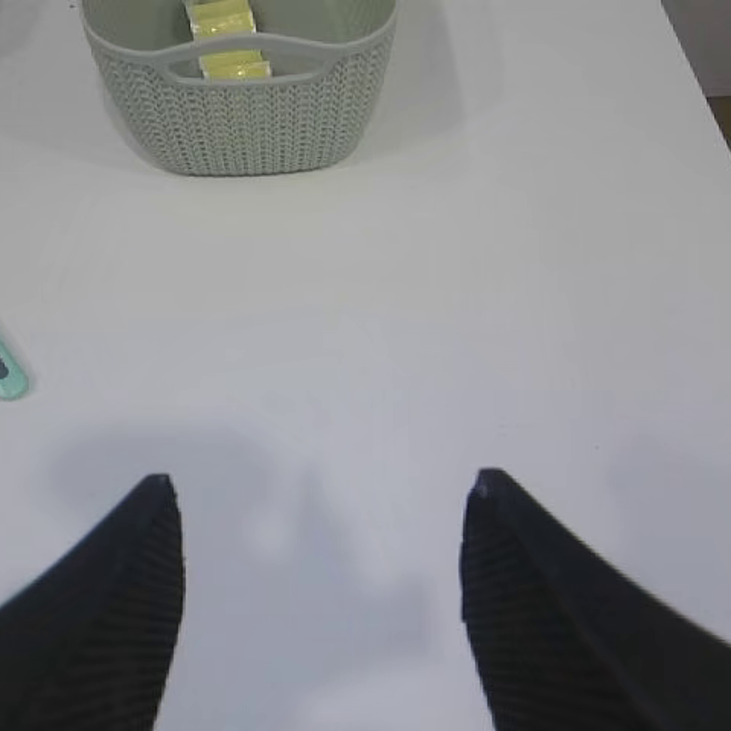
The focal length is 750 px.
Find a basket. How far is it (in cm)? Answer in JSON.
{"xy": [297, 121], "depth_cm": 37.0}
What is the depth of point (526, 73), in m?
0.464
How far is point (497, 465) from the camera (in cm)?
33.1
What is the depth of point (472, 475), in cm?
32.8
